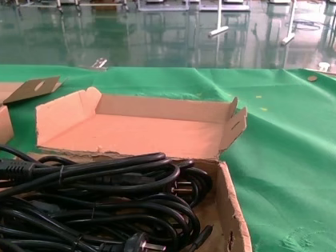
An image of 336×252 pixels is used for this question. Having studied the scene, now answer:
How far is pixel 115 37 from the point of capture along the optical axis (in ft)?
12.061

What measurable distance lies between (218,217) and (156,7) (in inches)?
191.51

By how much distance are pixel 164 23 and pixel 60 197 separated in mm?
4053

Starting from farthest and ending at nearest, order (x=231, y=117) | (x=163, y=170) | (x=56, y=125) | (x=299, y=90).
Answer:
(x=299, y=90), (x=231, y=117), (x=56, y=125), (x=163, y=170)

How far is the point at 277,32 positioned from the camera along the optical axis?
3602 millimetres

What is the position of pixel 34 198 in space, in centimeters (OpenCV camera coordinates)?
(-13.9, 7.5, 32.0)

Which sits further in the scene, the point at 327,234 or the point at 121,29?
the point at 121,29

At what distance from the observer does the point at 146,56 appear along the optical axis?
311.0cm

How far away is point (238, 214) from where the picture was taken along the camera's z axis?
0.251m

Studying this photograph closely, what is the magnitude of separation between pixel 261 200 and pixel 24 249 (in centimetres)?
24.1

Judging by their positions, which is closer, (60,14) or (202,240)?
(202,240)

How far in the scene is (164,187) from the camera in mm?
303

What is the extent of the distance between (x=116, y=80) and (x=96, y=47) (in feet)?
9.571

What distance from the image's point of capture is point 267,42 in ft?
10.834

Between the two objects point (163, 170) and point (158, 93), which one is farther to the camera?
point (158, 93)

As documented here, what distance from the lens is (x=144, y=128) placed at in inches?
18.70

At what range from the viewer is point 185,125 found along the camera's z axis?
0.485 meters

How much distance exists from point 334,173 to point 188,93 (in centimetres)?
30.7

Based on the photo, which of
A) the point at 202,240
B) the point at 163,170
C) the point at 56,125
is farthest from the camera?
the point at 56,125

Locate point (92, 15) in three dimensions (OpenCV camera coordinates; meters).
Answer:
(-1.091, -1.586, 4.676)

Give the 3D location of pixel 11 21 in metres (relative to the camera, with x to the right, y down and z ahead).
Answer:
(-2.190, -1.450, 4.531)

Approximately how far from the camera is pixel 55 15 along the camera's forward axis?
475.5 centimetres

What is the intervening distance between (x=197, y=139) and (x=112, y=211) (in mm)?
174
